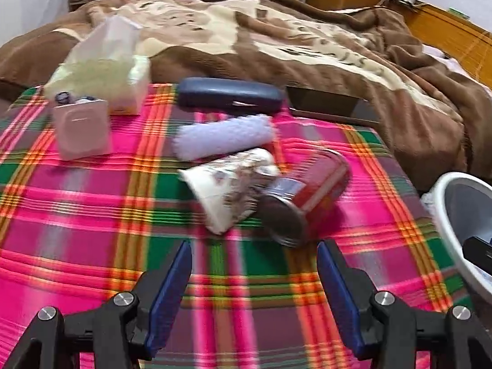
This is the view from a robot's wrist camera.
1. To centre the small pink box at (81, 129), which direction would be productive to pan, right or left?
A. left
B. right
A. left
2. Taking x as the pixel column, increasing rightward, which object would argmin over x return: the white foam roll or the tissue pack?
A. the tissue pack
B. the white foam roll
A. the tissue pack
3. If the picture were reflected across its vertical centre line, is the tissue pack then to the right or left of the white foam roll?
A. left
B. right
B. right
